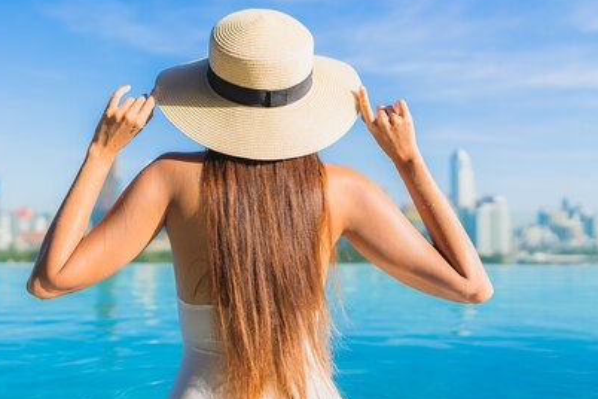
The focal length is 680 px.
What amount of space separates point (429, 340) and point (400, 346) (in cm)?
48

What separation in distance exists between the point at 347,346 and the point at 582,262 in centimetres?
2840

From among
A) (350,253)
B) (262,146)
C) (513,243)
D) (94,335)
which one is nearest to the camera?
(262,146)

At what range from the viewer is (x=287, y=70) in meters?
1.39

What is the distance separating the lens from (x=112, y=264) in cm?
140

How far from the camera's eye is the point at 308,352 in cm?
155

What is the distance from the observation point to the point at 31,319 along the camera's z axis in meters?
7.05

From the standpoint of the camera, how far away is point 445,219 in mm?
1545

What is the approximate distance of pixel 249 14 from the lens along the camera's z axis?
4.69 ft

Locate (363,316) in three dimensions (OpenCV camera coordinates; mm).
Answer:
(746, 1362, 7976)

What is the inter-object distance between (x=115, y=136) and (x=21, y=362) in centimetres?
404

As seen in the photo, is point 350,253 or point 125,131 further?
point 350,253

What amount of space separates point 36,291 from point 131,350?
4161 millimetres

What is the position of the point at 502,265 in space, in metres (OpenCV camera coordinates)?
(8.43, 2.77, 29.13)

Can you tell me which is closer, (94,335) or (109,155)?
(109,155)

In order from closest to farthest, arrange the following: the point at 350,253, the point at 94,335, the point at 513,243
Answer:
the point at 350,253, the point at 94,335, the point at 513,243

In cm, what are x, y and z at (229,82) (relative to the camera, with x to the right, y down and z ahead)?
(-14, -24, 140)

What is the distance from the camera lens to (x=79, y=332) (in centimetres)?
623

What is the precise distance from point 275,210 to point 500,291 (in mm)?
11690

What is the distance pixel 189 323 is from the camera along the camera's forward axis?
5.03 feet

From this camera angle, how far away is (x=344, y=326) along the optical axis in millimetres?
7047

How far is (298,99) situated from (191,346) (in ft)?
2.02

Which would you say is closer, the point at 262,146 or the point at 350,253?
the point at 262,146
